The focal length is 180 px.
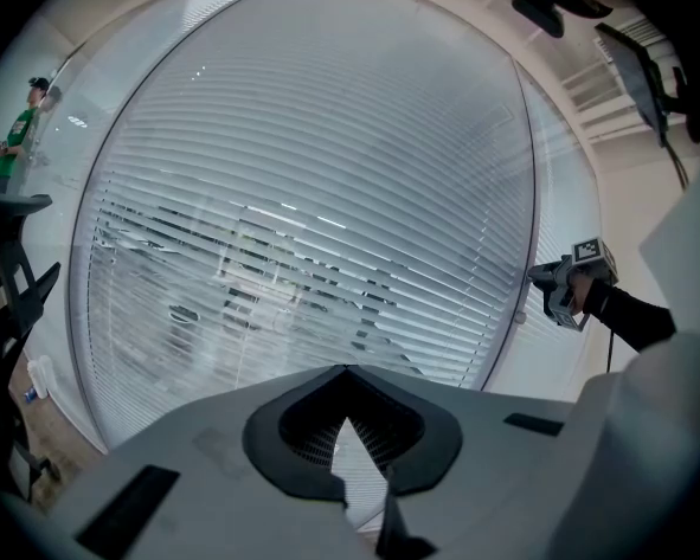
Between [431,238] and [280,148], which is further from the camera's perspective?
[431,238]

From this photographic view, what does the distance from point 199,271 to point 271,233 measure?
0.414 feet

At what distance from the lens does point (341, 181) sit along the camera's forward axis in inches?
9.91

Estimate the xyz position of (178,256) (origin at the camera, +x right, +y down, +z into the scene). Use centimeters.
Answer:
(-26.2, -3.6, 20.6)

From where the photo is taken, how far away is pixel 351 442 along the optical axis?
289 mm

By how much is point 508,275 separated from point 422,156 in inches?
13.20

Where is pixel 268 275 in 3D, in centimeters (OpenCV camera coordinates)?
(-11.7, -0.7, 24.1)

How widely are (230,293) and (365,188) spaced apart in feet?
0.85

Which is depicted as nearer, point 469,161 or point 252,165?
point 252,165

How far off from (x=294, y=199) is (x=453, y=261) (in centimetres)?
29.3

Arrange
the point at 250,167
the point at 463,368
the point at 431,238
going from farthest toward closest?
the point at 463,368
the point at 431,238
the point at 250,167

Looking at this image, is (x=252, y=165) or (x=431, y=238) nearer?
(x=252, y=165)

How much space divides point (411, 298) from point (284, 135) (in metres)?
0.34

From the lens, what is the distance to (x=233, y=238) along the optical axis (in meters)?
0.23

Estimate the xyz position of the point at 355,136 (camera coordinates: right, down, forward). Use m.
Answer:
(0.012, -0.237, 0.248)

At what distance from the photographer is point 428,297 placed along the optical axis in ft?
0.99

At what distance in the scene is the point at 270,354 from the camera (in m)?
0.25

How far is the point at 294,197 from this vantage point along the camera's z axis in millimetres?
239

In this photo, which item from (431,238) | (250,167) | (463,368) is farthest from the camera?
(463,368)

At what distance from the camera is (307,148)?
23.5cm

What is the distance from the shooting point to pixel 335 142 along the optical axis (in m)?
0.24

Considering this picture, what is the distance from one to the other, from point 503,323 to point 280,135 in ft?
1.97

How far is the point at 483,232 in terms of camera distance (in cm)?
32.3
